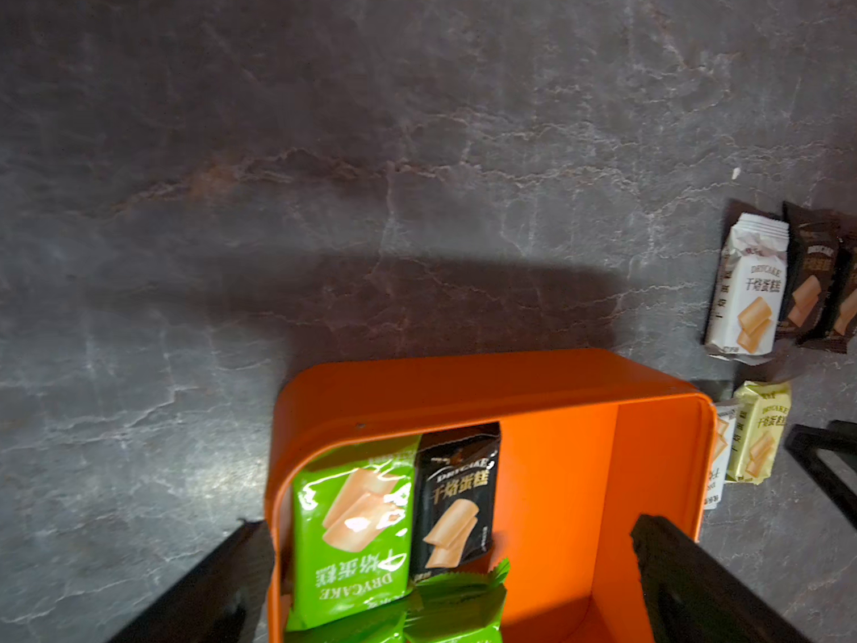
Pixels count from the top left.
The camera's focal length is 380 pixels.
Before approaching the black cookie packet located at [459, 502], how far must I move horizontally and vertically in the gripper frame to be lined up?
right: 0.3 centimeters; down: 6.0 centimeters
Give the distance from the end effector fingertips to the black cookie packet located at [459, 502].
roughly 8.3 centimeters
